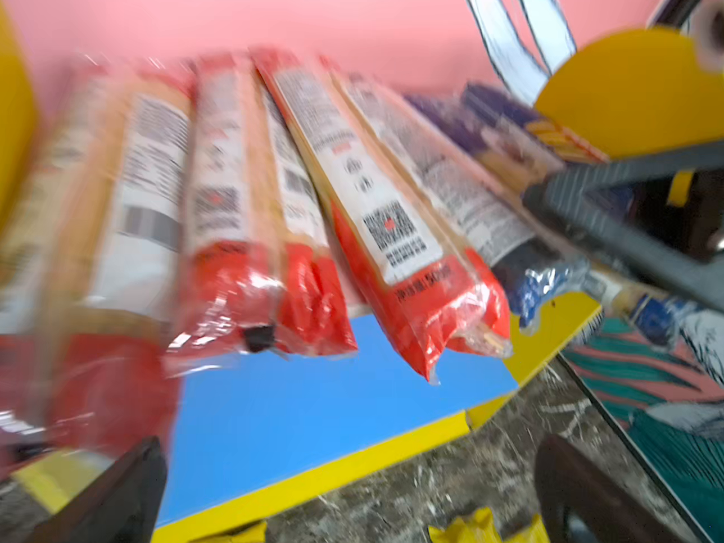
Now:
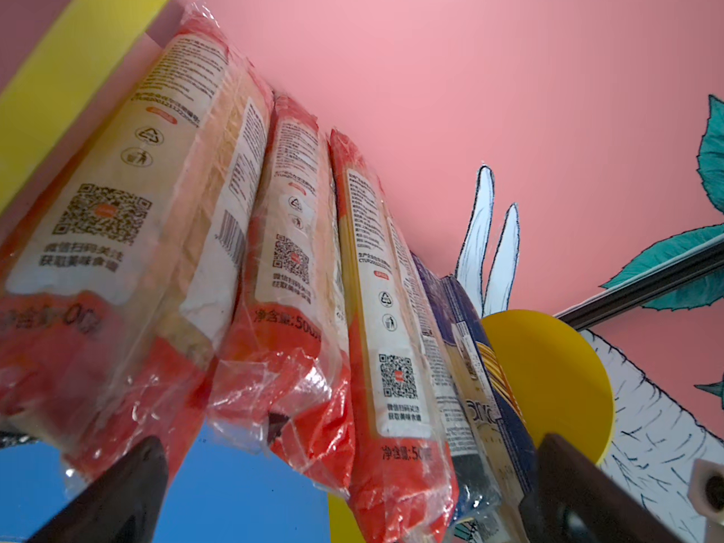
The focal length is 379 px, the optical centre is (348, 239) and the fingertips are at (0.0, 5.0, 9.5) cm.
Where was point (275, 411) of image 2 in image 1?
[245, 327]
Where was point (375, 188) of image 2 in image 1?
[314, 70]
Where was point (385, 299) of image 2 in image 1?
[353, 166]
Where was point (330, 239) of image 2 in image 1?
[271, 154]
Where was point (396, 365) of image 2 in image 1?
[384, 216]
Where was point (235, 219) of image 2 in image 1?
[142, 205]
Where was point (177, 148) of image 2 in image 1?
[61, 187]
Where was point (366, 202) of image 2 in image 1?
[304, 93]
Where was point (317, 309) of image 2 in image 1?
[249, 226]
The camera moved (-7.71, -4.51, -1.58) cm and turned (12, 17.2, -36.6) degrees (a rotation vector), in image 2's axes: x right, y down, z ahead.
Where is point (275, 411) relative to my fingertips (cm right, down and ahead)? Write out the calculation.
Same point in image 1: (245, 327)
Lens distortion: small
With the camera's turn undone = (245, 327) rotated by (-12, -17.2, 36.6) degrees = (34, 293)
Parallax in x = 34 - 275 = -241 px
Pixels from centre = 34 - 348 = -314 px
Depth = (focal length × move right - pixels from centre × move ahead) / parallax = (379 × (-7.71) - (-314) × (-1.58)) / (-241) = (-2922.09 - 496.12) / (-241) = -3418.21 / (-241) = 14.2 cm
Right of the camera ≈ -2.7 cm
Down from the camera ≈ 6.1 cm
From the fingertips = (right, down, depth) - fingertips = (-2.7, 6.1, 14.2) - (0.0, 5.0, 9.5) = (-2.7, 1.1, 4.7) cm
Would closing now pinch that exact spot? no
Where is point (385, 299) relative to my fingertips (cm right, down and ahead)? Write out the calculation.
Same point in image 1: (353, 166)
Lens distortion: small
With the camera's turn undone = (353, 166) rotated by (-12, -17.2, 36.6) degrees = (264, 222)
Parallax in x = 264 - 385 = -121 px
Pixels from centre = 264 - 348 = -84 px
Depth = (focal length × move right - pixels from centre × move ahead) / parallax = (379 × (-7.71) - (-84) × (-1.58)) / (-121) = (-2922.09 - 132.72) / (-121) = -3054.81 / (-121) = 25.2 cm
Right of the camera ≈ 2.5 cm
Down from the camera ≈ 3.7 cm
From the fingertips = (right, down, depth) - fingertips = (2.5, 3.7, 25.2) - (0.0, 5.0, 9.5) = (2.5, -1.3, 15.7) cm
Would closing now pinch that exact spot? no
